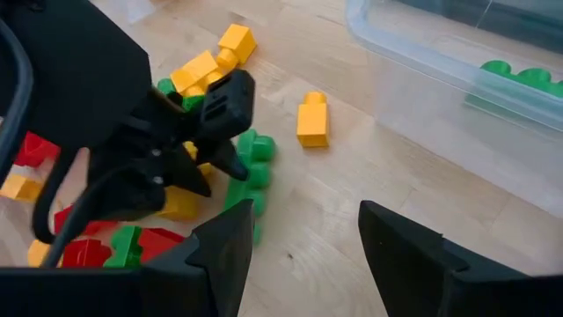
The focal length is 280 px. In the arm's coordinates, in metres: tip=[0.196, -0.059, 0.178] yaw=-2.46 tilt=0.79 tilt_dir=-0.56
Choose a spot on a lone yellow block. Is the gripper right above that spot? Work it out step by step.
Lone yellow block: pixel (312, 119)
Going straight down, the gripper lands at: (353, 246)
Offset right in the image ≈ -0.028 m
Offset up in the image ≈ 0.129 m
Image right, in the arm's axes = (cos(yaw), sin(yaw)) = (cos(-2.46), sin(-2.46)) = (-0.777, -0.630)
Image up, in the arm's axes = (-sin(yaw), cos(yaw)) = (0.630, -0.777)
Move = offset right × image right + offset up × image up = -0.028 × (-0.777, -0.630) + 0.129 × (0.630, -0.777) = (0.103, -0.083) m
New position = tip + move = (0.196, -0.059) + (0.103, -0.083) = (0.299, -0.142) m
Length of the move = √(0.103² + (-0.083)²) = 0.132 m
Lined up (within 0.02 m)? 0.132 ≥ 0.02, so no
